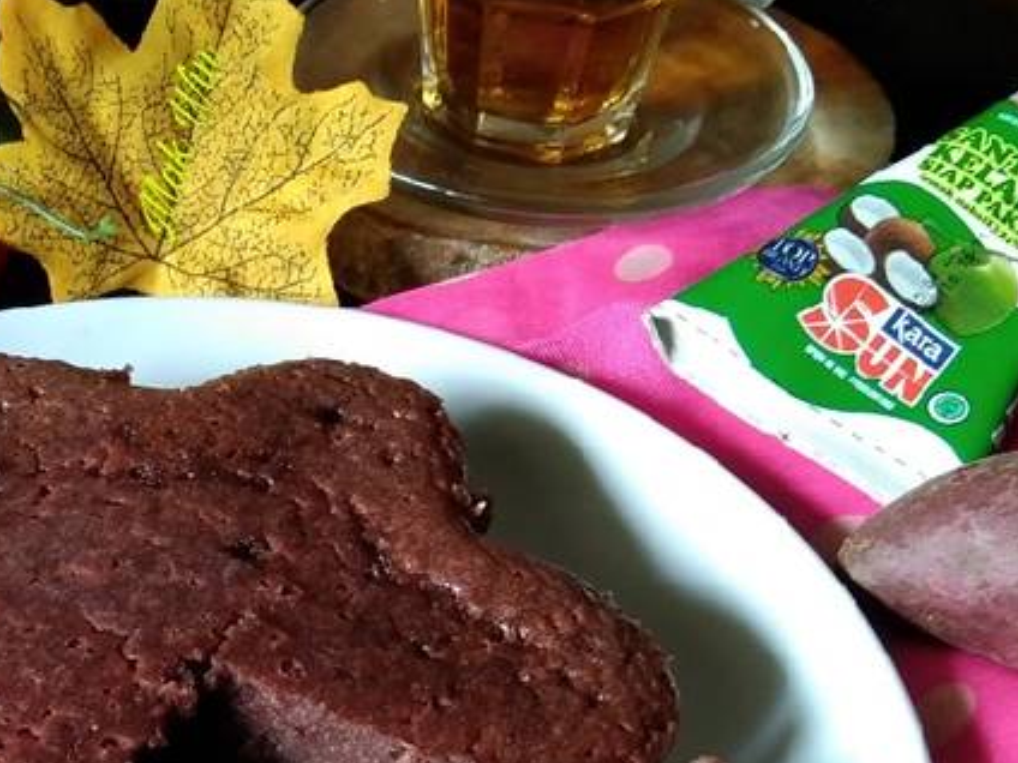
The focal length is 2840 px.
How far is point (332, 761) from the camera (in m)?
0.52
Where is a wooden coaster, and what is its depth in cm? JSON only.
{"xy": [483, 241], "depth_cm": 65.4}
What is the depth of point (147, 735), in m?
0.51
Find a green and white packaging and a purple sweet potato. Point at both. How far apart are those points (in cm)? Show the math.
Green and white packaging: at (879, 317), depth ≈ 60.8 cm
Purple sweet potato: at (954, 557), depth ≈ 55.5 cm
Offset in the image plane ≈ 5.1 cm
Depth offset = 60.8 - 55.5 = 5.3 cm
Total distance = √(offset in the image plane² + depth offset²) = √(5.1² + 5.3²) = 7.4 cm
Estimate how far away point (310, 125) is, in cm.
61.3
